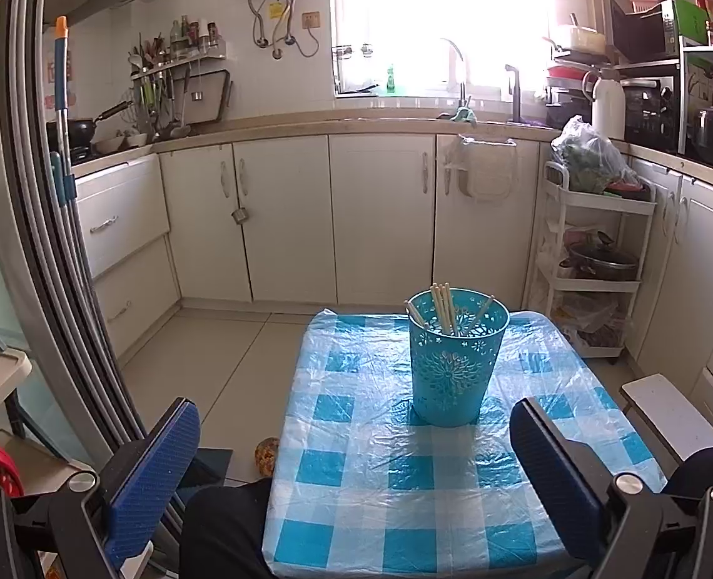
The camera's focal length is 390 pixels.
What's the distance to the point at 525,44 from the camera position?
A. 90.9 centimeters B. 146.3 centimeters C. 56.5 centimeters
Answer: B
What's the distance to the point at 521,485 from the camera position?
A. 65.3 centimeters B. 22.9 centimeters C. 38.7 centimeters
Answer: C
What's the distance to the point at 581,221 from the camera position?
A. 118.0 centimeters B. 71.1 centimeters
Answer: A
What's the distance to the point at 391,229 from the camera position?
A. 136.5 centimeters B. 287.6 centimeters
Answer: A
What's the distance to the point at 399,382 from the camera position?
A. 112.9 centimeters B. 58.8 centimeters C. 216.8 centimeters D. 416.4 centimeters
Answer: B
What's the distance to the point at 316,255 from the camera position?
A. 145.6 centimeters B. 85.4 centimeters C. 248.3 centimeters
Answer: A
